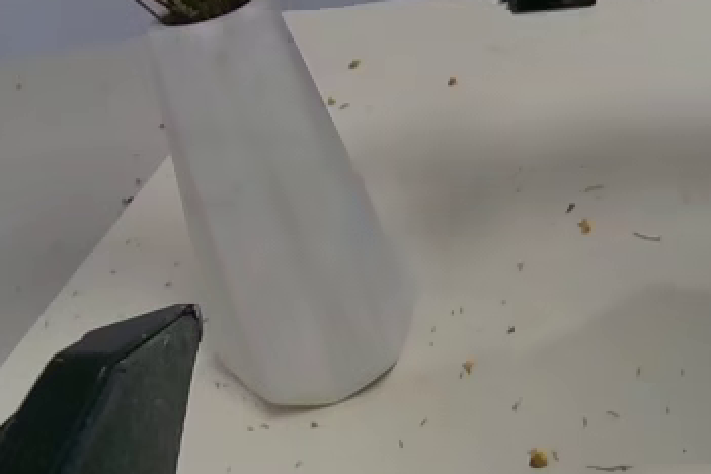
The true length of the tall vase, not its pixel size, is 14 cm.
